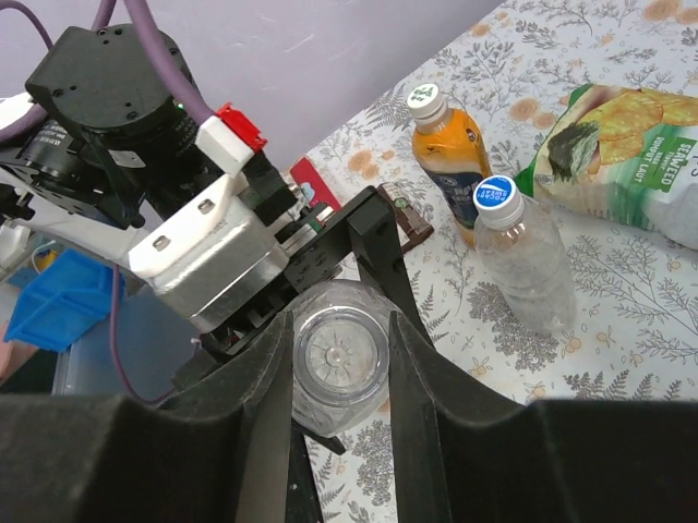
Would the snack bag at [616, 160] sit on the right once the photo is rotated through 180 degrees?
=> no
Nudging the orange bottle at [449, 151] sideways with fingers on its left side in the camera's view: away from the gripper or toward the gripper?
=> away from the gripper
